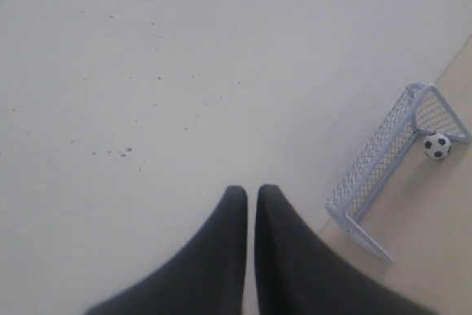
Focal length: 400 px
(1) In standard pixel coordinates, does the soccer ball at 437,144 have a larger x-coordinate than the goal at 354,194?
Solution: yes
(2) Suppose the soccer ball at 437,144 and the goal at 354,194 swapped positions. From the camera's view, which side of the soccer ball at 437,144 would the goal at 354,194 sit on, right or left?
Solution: right
